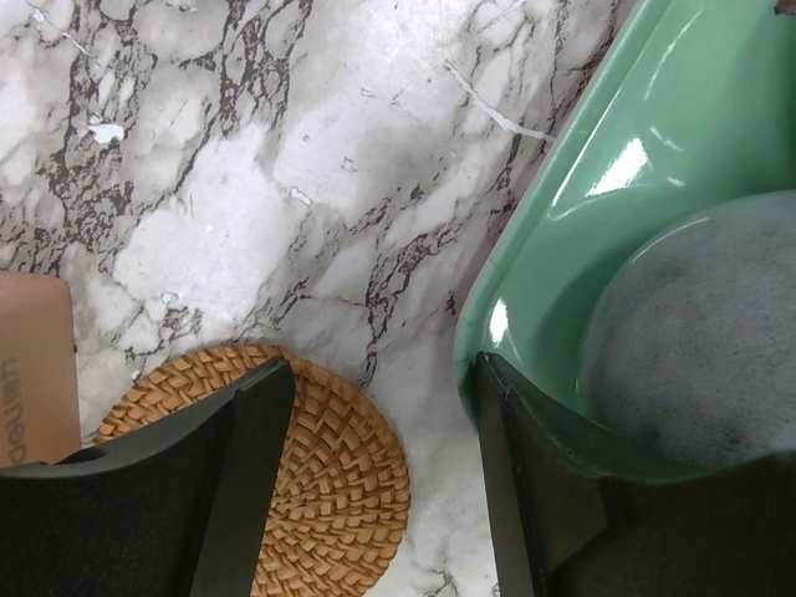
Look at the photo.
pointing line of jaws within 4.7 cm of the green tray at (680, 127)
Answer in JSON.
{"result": false}
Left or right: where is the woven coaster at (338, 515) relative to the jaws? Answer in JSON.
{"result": "left"}
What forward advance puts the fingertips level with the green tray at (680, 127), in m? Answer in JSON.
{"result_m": 0.044}
